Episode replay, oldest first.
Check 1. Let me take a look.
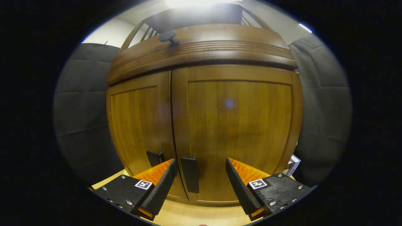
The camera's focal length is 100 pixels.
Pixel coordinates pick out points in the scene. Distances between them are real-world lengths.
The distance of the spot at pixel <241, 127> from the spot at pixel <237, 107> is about 4.6 centimetres.
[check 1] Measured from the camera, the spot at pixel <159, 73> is 20.0 centimetres away.
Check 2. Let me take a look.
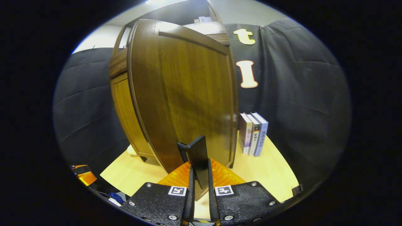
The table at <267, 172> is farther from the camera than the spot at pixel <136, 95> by 24.8 centimetres.
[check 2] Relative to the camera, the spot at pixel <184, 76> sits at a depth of 13.7 centimetres.
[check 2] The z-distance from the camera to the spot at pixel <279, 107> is 64.4 centimetres.
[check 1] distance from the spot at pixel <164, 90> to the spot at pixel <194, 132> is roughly 12.3 centimetres
